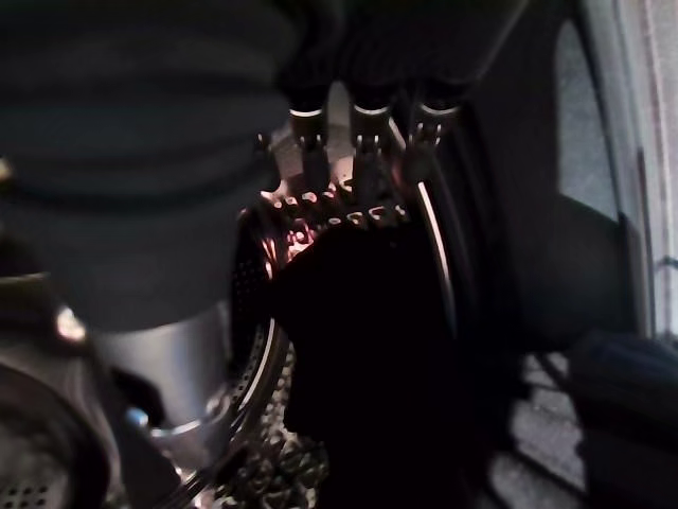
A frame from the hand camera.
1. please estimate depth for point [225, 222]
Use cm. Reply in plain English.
Somewhere near 7 cm.
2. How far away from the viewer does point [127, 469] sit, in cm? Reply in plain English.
About 39 cm.
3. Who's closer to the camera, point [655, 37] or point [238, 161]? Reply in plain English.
Should be point [238, 161].
